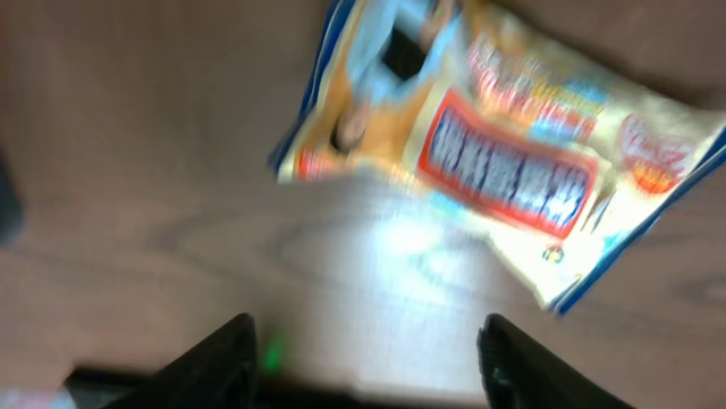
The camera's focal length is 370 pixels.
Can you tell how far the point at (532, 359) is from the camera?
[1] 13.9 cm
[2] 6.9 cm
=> 2
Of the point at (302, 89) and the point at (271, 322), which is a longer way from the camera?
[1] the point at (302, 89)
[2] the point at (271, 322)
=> 2
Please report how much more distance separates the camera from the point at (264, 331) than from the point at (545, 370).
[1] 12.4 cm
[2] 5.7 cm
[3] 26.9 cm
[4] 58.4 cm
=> 3
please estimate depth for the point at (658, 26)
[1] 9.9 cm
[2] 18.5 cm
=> 2
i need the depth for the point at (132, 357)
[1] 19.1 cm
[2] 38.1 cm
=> 2
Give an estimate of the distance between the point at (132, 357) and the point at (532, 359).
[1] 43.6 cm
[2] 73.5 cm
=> 1
